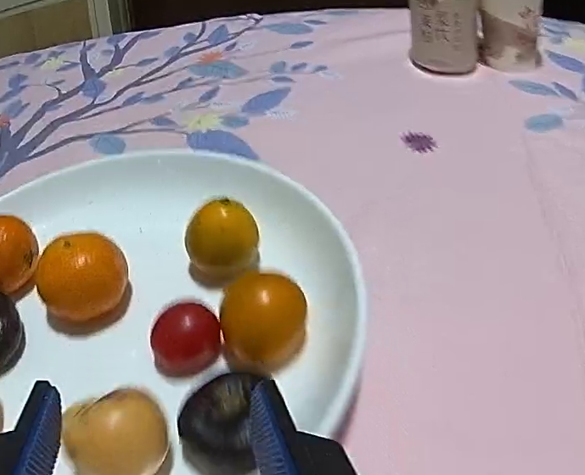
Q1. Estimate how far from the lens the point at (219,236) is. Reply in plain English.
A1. Its depth is about 25.0 cm.

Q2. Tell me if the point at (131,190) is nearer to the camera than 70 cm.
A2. Yes

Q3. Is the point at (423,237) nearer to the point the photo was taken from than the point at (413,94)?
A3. Yes

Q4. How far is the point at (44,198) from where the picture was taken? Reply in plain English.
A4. Close to 30.8 cm.

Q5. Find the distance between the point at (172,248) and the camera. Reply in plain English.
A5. About 29.0 cm.

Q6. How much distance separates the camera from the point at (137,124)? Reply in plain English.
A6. I'd say 43.0 cm.

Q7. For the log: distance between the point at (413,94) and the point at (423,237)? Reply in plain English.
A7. Estimated: 18.3 cm.

